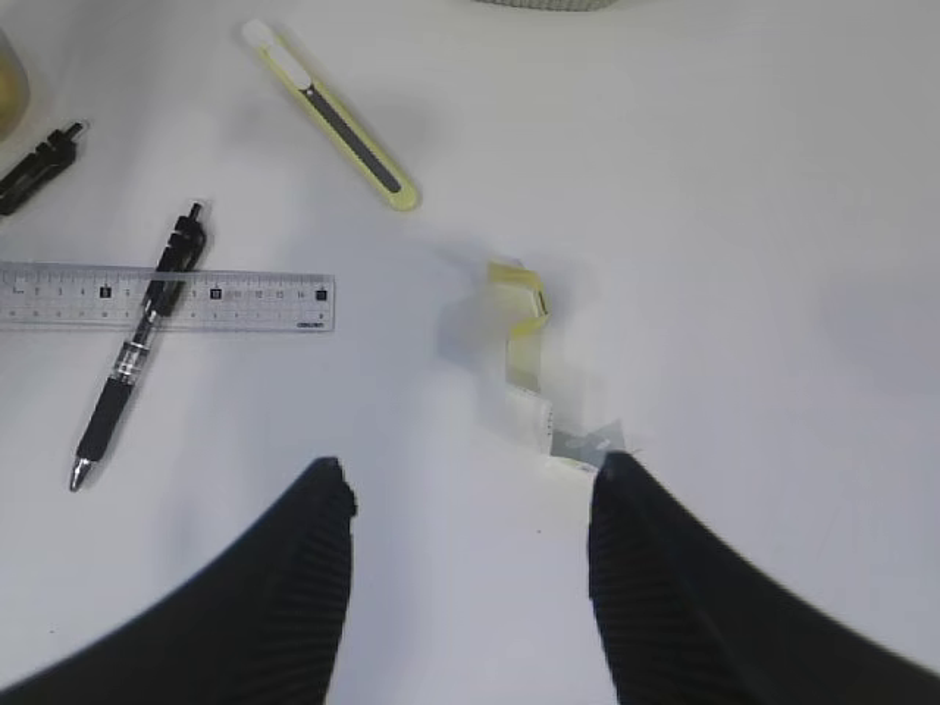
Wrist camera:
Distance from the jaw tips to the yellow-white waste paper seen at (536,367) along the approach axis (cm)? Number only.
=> 22
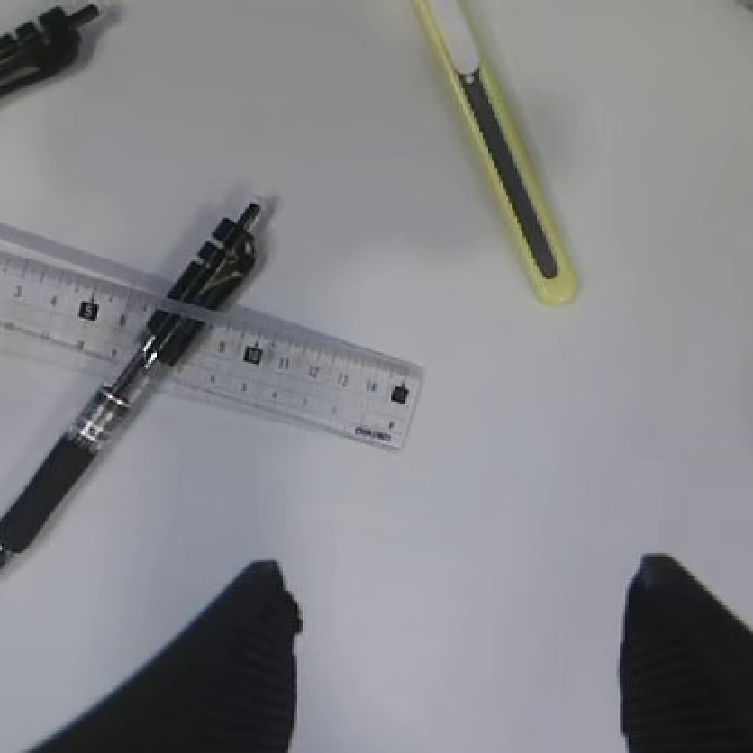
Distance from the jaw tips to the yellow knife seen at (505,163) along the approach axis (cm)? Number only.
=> 20
